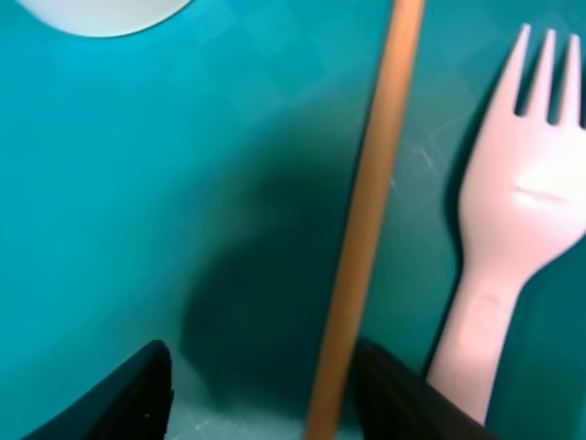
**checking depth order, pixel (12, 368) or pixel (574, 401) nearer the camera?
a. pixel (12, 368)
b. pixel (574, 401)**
b.

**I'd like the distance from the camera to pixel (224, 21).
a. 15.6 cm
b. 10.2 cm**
b.

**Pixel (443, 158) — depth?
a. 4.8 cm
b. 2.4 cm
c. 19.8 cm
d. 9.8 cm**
d.

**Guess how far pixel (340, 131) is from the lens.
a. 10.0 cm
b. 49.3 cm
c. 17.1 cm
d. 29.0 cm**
a.

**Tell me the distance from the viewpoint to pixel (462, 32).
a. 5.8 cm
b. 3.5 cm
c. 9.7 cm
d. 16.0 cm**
c.

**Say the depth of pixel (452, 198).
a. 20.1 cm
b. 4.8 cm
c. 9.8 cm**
c.

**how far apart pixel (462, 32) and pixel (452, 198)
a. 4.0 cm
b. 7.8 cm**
a.

